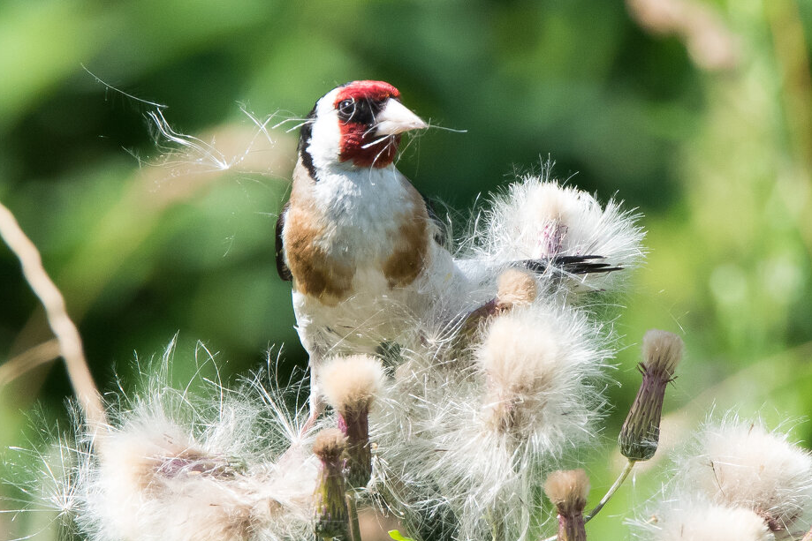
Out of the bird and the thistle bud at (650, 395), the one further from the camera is the bird.
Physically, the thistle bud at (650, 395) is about 3.4 centimeters in length.
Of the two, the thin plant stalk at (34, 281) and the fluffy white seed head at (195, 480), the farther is the thin plant stalk.
